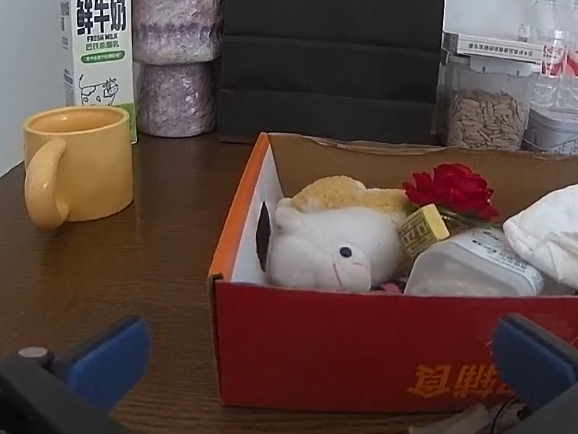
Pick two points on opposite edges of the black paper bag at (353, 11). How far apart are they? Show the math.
Physical size ≈ 25.1 cm
Edges: (225, 2), (442, 18)
Size in the image = √((442 − 225)² + (18 − 2)²) = 218 px
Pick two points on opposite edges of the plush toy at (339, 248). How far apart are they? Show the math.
Physical size ≈ 7.5 cm
Edges: (270, 242), (402, 254)
Size in the image = √((402 − 270)² + (254 − 242)²) = 133 px
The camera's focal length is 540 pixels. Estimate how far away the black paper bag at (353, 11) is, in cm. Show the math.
Distance = focal length × physical size ÷ size in the image = 540 × 25.1 ÷ 218 = 62.2 cm
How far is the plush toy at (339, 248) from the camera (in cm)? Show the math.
Distance = focal length × physical size ÷ size in the image = 540 × 7.5 ÷ 133 = 30.5 cm
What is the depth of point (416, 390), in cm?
23.1
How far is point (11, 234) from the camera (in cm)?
38.1
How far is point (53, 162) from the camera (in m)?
0.360
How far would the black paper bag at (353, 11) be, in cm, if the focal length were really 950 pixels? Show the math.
Distance = focal length × physical size ÷ size in the image = 950 × 25.1 ÷ 218 = 109.4 cm
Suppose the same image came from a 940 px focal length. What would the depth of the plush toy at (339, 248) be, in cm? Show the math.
Distance = focal length × physical size ÷ size in the image = 940 × 7.5 ÷ 133 = 53.0 cm
